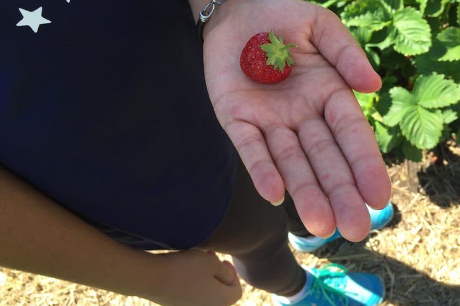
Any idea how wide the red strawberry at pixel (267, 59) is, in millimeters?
Looks like 34 millimeters.
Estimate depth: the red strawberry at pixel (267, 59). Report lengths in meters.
0.47 meters or so.
